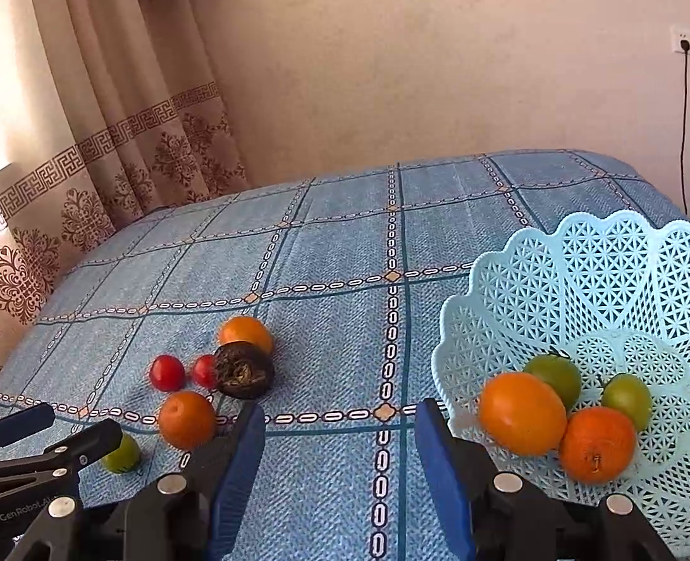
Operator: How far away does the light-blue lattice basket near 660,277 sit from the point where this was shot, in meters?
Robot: 0.199 m
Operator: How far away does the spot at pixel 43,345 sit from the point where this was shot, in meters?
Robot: 0.356 m
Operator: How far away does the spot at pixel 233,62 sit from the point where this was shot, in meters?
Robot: 1.028 m
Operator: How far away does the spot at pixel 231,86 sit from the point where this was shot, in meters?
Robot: 1.078 m
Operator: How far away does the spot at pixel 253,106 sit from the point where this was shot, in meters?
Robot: 1.112 m
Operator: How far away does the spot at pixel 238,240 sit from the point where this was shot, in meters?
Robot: 0.438 m
